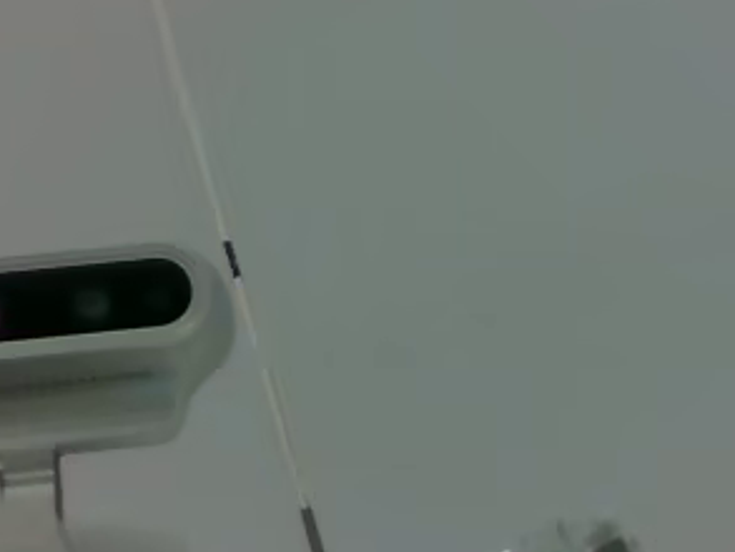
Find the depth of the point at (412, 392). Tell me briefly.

Estimated at 0.744 meters.

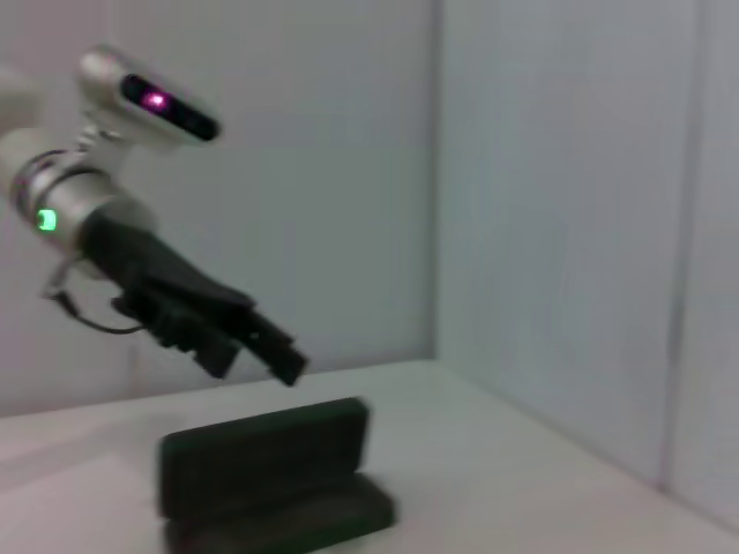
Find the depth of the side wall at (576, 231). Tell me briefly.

Estimated at 0.629 meters.

